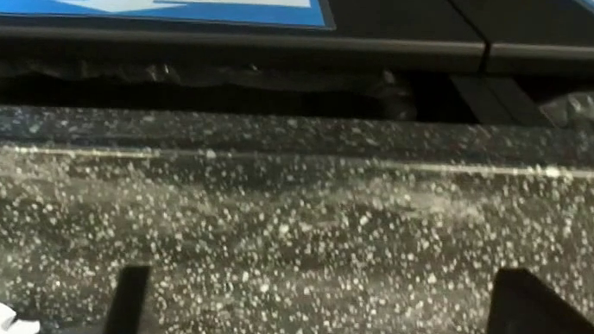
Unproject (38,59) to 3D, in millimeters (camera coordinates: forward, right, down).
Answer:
(410, -173, -72)

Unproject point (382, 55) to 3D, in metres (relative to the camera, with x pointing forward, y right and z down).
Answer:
(0.409, 0.051, -0.068)

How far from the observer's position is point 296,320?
277 millimetres

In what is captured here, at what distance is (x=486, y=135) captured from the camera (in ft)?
0.858

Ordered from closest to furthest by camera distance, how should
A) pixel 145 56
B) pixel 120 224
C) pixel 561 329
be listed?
pixel 561 329 → pixel 120 224 → pixel 145 56

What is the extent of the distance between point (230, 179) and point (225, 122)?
27mm

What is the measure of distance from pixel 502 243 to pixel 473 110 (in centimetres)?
12.7

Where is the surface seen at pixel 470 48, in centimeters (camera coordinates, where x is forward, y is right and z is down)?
(41.2, 10.4, -7.2)

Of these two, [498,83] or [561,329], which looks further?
[498,83]

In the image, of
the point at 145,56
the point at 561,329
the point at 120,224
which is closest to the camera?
the point at 561,329

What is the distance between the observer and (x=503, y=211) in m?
0.254

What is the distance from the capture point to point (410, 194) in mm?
248

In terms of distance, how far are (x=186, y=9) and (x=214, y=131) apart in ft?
0.685

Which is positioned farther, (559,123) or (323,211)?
(559,123)

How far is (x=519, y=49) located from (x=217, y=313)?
0.846ft

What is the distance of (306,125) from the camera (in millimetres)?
255

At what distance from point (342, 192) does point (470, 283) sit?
71 mm

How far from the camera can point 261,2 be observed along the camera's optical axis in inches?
17.91

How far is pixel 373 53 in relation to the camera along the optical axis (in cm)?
40.8

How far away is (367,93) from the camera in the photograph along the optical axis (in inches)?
16.96

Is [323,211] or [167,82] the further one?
[167,82]

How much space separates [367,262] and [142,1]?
27.0 centimetres

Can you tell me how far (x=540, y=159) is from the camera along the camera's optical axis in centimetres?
24.8
